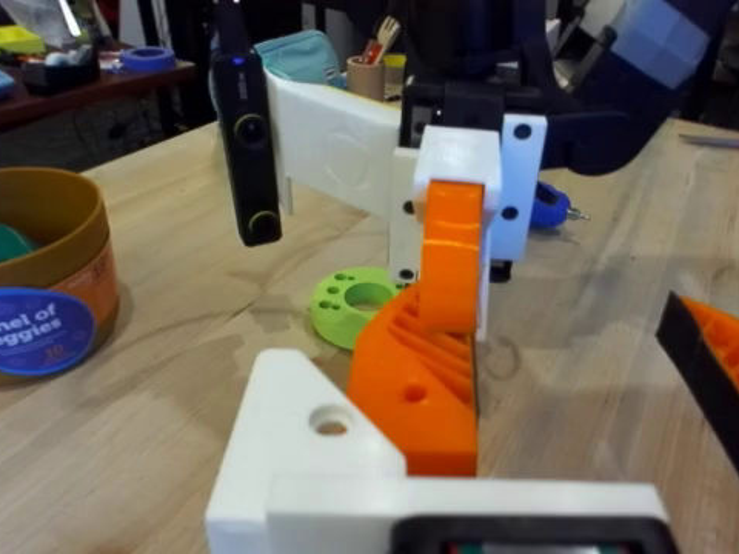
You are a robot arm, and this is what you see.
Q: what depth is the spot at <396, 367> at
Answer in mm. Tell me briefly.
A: Seen from the camera, the spot at <396, 367> lies at a depth of 108 millimeters.
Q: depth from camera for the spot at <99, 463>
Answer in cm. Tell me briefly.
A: The camera is separated from the spot at <99, 463> by 32.7 centimeters.
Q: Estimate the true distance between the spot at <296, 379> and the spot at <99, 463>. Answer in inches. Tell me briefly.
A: The straight-line distance between the spot at <296, 379> and the spot at <99, 463> is 11.2 inches.
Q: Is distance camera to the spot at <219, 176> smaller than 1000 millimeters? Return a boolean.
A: True
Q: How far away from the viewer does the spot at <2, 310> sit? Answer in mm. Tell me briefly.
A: The distance from the camera to the spot at <2, 310> is 333 millimeters.
